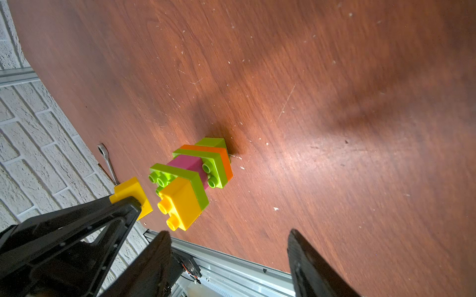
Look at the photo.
[INFO] the seated yellow brick located at 179,203 depth: 123 mm.
[INFO] left or right the seated yellow brick located at 179,203: Left.
